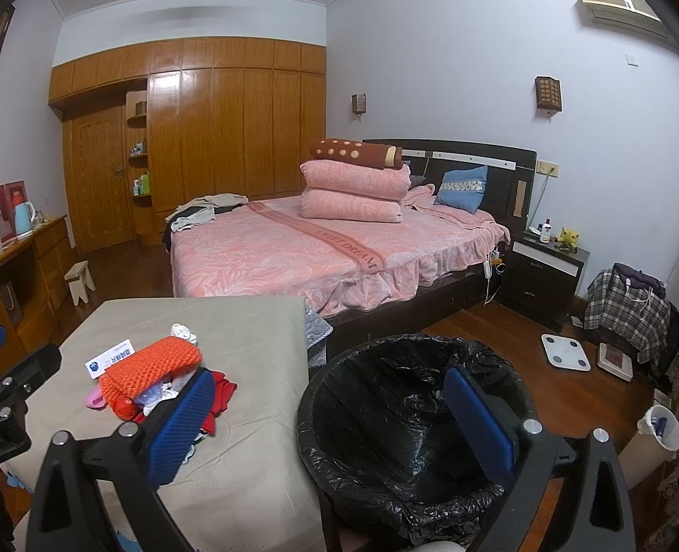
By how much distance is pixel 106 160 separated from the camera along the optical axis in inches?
96.39

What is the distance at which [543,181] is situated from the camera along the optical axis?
151.1 centimetres

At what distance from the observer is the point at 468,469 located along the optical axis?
12.91 inches

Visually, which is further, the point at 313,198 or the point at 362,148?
the point at 313,198

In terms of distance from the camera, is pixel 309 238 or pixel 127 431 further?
pixel 309 238

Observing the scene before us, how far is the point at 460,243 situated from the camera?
4.601ft

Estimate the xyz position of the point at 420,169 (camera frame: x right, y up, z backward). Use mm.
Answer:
(739, 965, -2364)

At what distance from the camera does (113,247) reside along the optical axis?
2.796 m

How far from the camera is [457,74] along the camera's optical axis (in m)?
1.797

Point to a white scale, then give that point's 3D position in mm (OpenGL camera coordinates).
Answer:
(565, 351), at (1238, -390, -1139)

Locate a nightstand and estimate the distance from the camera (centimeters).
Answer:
[543,267], 134.6 centimeters

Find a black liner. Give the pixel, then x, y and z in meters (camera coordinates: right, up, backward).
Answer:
(404,425), at (0.122, -0.272, -0.456)

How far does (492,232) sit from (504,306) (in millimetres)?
486

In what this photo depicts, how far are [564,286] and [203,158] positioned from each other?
11.759ft

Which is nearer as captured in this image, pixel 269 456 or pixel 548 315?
pixel 269 456

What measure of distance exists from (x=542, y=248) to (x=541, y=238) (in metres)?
0.110

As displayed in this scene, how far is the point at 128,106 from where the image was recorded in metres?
2.180

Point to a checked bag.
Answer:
(624, 310)

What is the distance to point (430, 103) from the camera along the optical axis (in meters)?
2.142

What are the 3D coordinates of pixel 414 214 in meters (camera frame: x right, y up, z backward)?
(0.498, 0.408, -1.806)

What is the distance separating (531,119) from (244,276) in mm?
2093
